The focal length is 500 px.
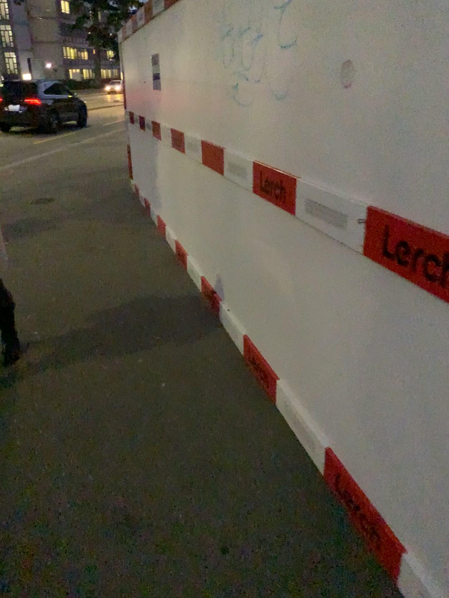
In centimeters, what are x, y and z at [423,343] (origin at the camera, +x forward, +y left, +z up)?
(128, -52, -13)

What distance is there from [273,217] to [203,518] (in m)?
1.26

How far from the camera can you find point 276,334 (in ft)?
7.73

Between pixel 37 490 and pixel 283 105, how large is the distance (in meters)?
1.80

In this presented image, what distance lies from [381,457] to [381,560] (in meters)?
0.33

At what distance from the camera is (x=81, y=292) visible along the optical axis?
3.83m

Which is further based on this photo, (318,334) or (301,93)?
(318,334)

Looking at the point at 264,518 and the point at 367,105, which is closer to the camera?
the point at 367,105

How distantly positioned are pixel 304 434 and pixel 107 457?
2.77 ft

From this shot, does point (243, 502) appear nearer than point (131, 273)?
Yes

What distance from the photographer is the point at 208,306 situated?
3.43 m

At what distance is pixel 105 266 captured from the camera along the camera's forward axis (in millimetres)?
4355

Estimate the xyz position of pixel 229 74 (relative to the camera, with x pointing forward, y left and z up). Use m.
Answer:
(2.53, -0.03, 1.11)

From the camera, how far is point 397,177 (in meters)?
1.29

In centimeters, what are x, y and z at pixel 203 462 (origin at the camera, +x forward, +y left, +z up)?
(209, 8, -72)

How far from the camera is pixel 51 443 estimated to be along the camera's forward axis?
2.21m

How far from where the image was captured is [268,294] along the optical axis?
7.79 feet

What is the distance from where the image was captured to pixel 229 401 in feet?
8.14

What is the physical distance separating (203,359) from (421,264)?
1.80 meters

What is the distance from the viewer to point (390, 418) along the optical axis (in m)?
1.48

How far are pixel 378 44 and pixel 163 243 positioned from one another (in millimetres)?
3763

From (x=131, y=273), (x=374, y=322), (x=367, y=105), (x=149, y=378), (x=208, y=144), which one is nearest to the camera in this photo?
(x=367, y=105)

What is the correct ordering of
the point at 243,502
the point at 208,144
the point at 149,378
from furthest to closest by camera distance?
the point at 208,144, the point at 149,378, the point at 243,502
